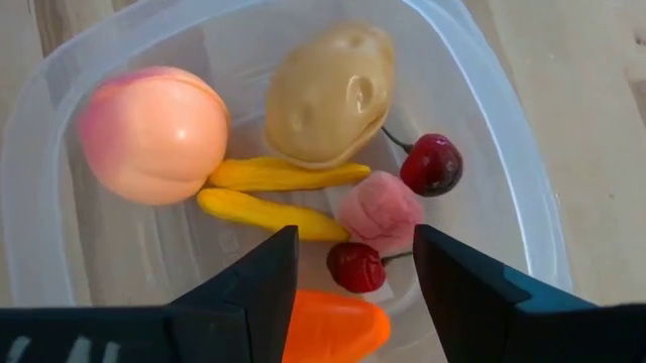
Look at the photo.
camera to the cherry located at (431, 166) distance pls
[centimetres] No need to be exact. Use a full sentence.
The depth of the cherry located at (431, 166) is 12 centimetres.
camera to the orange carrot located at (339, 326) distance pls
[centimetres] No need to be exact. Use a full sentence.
The depth of the orange carrot located at (339, 326) is 11 centimetres.
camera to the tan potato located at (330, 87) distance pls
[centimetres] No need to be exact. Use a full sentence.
The depth of the tan potato located at (330, 87) is 11 centimetres.
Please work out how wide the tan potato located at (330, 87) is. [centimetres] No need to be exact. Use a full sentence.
The breadth of the tan potato located at (330, 87) is about 4 centimetres.
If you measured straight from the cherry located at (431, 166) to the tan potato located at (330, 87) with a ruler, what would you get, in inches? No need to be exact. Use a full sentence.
distance from the cherry located at (431, 166) to the tan potato located at (330, 87) is roughly 2 inches
